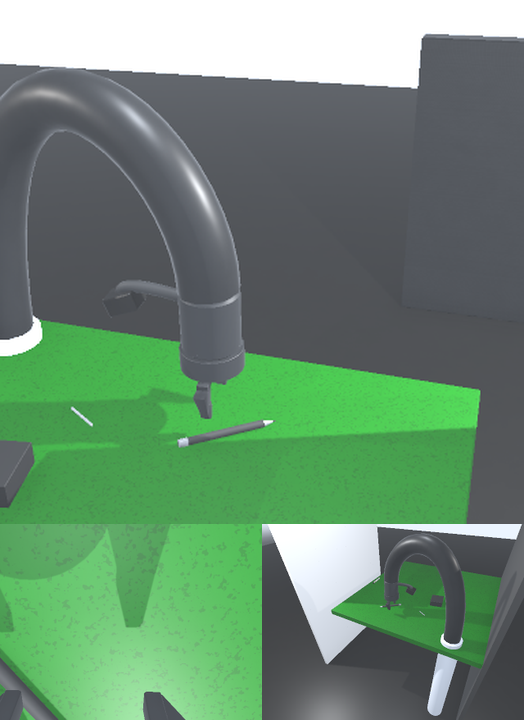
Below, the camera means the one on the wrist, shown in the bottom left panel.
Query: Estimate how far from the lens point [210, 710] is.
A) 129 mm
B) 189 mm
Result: B)
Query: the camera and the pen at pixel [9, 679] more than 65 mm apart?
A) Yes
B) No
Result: A)
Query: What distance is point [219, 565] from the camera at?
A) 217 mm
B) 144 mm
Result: B)
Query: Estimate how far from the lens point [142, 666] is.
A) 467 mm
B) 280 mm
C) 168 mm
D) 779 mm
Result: C)
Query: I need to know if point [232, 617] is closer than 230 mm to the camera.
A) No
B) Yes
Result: B)
